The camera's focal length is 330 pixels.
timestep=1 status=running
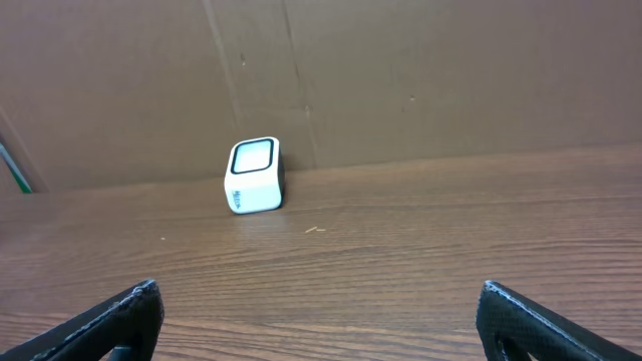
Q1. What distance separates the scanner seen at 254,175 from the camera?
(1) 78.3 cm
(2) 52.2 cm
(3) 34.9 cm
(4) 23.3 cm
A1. 2

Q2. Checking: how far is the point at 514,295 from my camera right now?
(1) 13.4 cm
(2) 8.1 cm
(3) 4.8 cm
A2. 2

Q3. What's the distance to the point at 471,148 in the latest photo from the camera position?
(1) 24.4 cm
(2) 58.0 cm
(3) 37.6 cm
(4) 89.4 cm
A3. 2

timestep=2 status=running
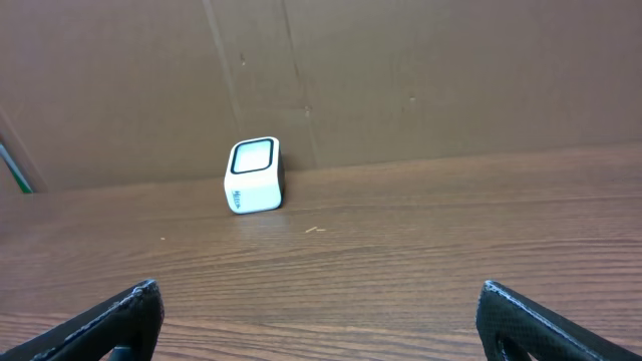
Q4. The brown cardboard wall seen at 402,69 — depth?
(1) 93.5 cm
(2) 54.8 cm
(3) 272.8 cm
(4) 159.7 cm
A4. 2

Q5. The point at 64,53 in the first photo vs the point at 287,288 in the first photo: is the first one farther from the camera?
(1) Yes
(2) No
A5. 1

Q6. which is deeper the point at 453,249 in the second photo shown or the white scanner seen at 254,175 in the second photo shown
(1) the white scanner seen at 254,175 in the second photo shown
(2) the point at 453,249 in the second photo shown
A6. 1

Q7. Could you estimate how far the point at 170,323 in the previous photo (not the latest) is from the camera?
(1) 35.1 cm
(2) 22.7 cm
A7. 1

